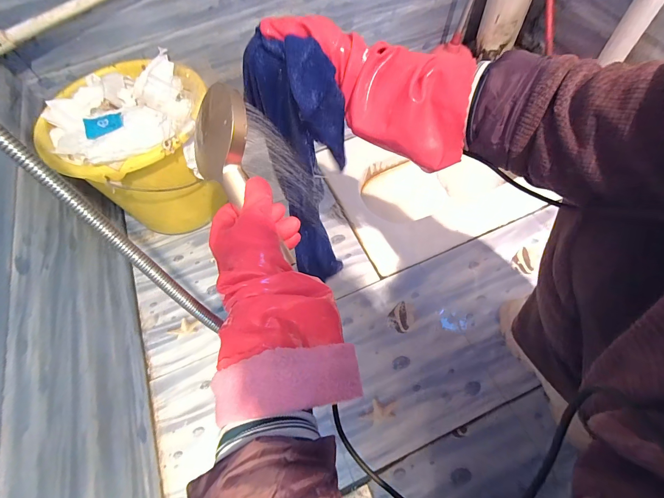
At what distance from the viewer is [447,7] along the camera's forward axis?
0.901 metres

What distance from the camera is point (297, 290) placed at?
0.279 meters

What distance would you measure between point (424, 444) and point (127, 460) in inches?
18.67

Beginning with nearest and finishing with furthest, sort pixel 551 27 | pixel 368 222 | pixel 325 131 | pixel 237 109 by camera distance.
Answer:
pixel 237 109, pixel 325 131, pixel 368 222, pixel 551 27

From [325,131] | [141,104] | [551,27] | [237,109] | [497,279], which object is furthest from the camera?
[551,27]

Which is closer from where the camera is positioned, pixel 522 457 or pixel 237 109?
pixel 237 109

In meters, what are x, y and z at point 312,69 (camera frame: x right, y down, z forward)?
(-0.022, -0.199, 0.350)

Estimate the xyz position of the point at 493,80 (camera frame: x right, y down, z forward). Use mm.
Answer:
(154, -161, 299)

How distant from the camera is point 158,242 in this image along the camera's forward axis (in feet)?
2.488

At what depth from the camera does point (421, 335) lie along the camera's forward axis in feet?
2.031

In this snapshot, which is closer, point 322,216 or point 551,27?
point 322,216

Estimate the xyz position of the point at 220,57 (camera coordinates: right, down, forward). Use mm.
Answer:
(-267, -461, 756)

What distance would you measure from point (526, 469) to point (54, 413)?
697 mm

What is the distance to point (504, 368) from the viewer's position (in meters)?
0.580

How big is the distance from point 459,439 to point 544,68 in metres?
0.556

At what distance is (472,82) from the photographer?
31.4 cm

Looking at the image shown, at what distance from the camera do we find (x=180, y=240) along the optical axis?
0.757 metres

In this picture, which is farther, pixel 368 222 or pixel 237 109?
pixel 368 222

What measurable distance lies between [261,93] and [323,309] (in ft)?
0.940

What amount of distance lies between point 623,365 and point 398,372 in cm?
42.0

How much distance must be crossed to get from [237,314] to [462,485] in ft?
1.675

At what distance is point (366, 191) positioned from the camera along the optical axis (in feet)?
2.940

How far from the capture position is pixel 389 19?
0.854 meters
